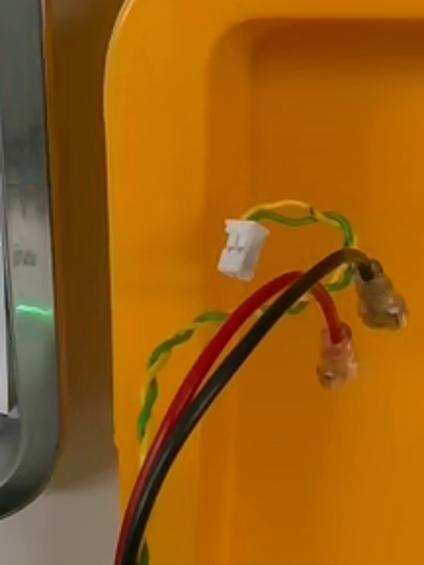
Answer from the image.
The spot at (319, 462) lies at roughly 221 millimeters from the camera.
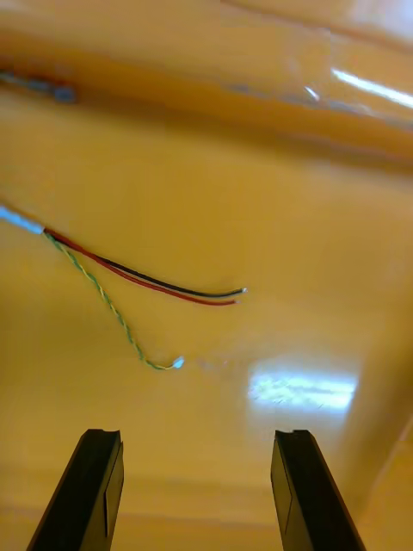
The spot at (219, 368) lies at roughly 193 millimeters from the camera.
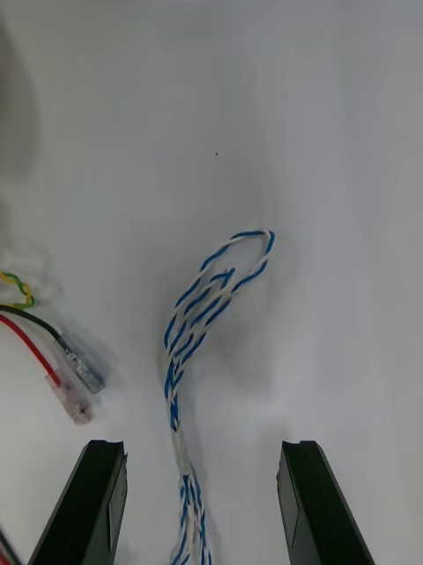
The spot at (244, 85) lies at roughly 96 millimeters from the camera.
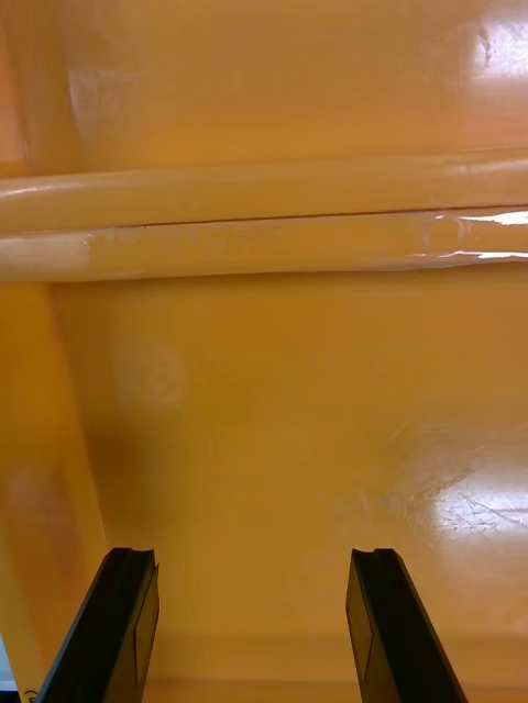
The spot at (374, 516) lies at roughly 229 millimeters from the camera.
